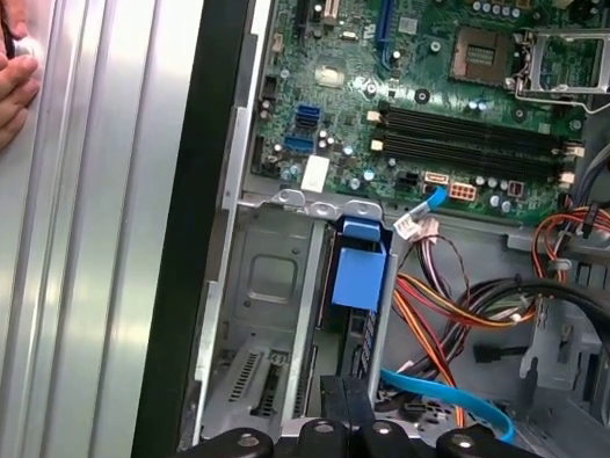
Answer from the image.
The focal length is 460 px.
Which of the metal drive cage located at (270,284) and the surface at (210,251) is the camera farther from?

The metal drive cage located at (270,284)

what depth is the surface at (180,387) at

19.8 cm

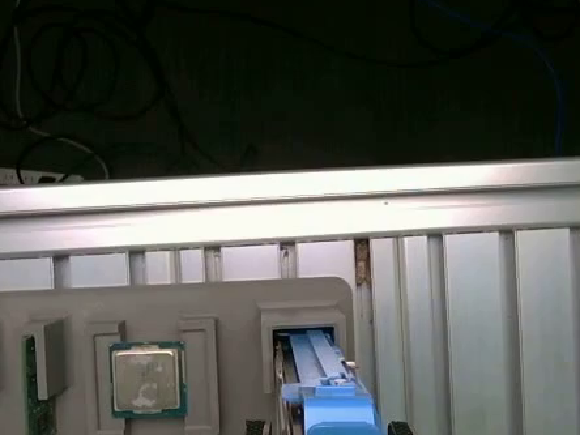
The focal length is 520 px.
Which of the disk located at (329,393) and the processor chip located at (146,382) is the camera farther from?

The processor chip

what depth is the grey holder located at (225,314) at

26.6 cm

